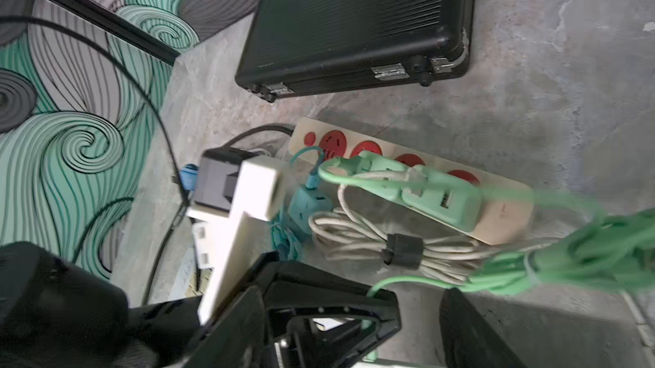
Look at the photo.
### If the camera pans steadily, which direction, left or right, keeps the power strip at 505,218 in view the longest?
right

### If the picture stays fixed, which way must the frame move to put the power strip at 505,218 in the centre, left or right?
right

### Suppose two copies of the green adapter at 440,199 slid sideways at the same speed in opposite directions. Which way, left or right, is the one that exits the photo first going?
right

